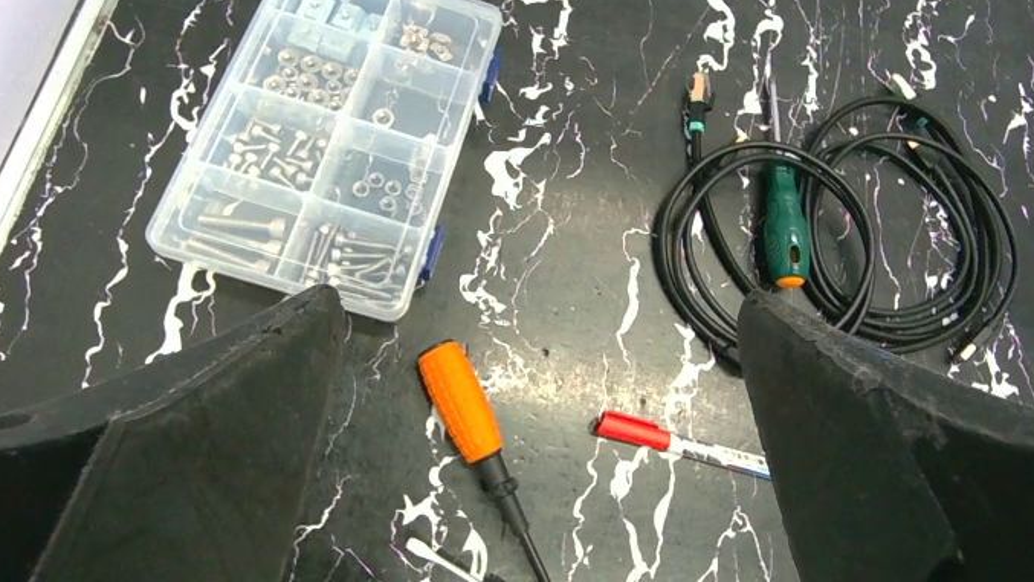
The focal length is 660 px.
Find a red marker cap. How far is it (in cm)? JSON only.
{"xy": [620, 428], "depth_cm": 36.8}
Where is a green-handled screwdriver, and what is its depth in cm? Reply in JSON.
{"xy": [787, 239], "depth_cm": 41.0}
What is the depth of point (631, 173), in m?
0.43
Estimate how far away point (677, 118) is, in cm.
45.4
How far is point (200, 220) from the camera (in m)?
0.34
